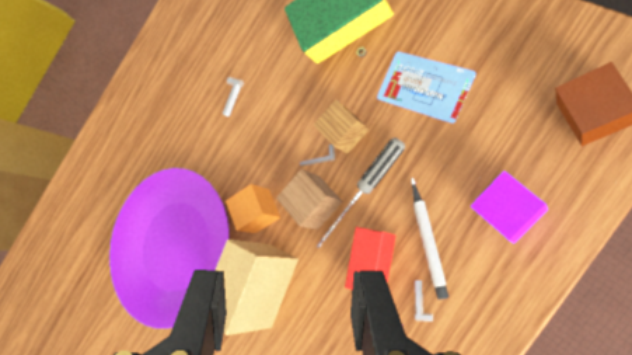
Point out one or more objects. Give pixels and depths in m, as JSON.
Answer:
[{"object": "hex key", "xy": [419, 305], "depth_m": 0.448}, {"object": "block", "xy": [370, 253], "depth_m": 0.442}, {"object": "screwdriver", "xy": [373, 174], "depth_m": 0.478}, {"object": "box", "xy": [254, 284], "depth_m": 0.458}, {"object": "cube", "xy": [509, 206], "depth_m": 0.396}, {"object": "pen", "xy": [429, 244], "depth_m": 0.448}]

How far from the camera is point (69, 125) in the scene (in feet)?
7.277

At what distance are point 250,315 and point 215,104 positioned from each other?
27.1 cm

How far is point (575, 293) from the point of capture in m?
1.211

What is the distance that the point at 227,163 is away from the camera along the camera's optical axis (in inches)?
22.91

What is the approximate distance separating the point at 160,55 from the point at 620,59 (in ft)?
1.792

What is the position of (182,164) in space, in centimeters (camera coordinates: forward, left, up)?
(61.4, 17.1, 1.6)

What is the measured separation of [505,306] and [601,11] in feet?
0.881

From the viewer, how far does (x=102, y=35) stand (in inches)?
87.73

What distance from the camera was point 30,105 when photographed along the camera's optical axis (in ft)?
7.849

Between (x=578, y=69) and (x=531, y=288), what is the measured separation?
0.632 feet

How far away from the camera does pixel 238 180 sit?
1.870 feet

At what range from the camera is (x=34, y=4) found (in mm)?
2166

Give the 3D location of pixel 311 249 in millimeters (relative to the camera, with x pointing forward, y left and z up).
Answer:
(512, 5, -74)

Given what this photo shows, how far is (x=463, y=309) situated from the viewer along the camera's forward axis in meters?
0.436
